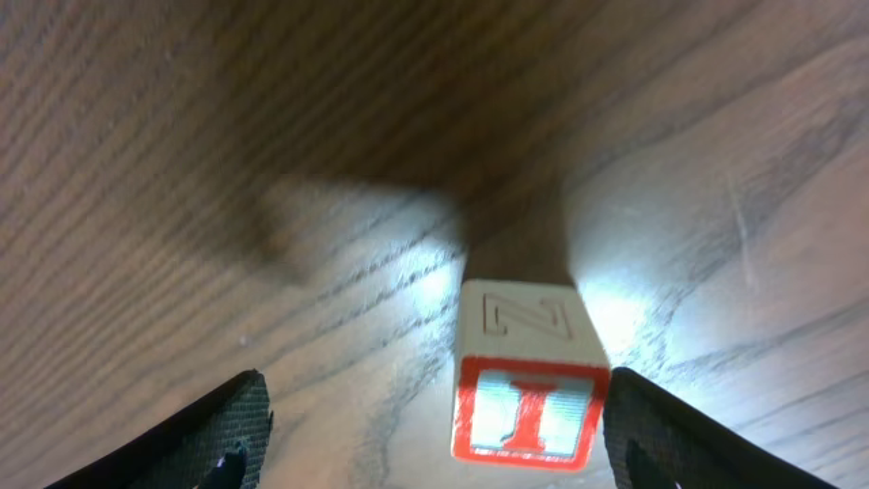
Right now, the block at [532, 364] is 2.5 centimeters from the gripper tips.
